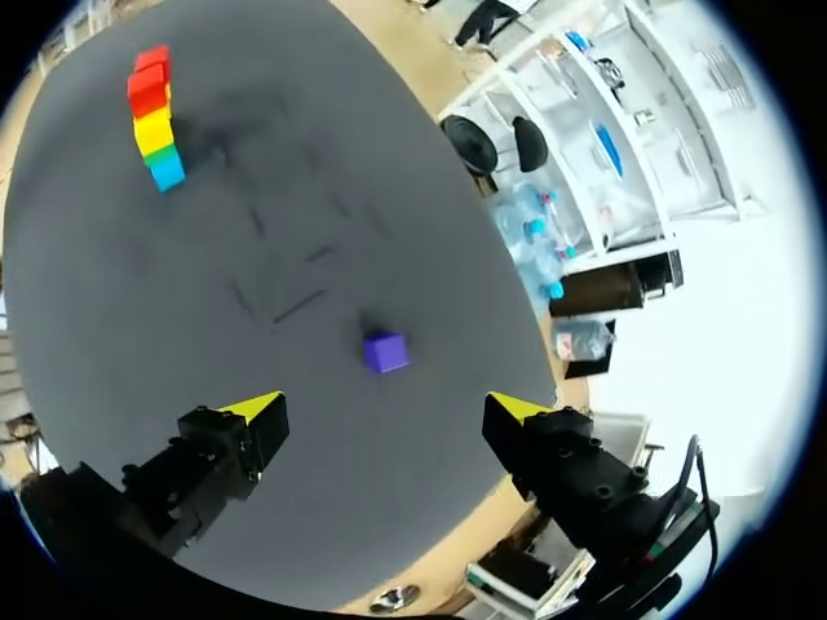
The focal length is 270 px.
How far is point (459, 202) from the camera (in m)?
0.346
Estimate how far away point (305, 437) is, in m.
0.224
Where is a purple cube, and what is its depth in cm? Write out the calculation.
Location: (385, 354)
Endpoints: (381, 334), (389, 370)
Apparent size = sqrt((389 - 381)^2 + (370 - 334)^2) = 37 px
Actual size: about 3.4 cm
Depth = focal length * actual size / apparent size = 270 * 3.4 / 37 = 24.8 cm
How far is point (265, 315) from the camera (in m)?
0.222
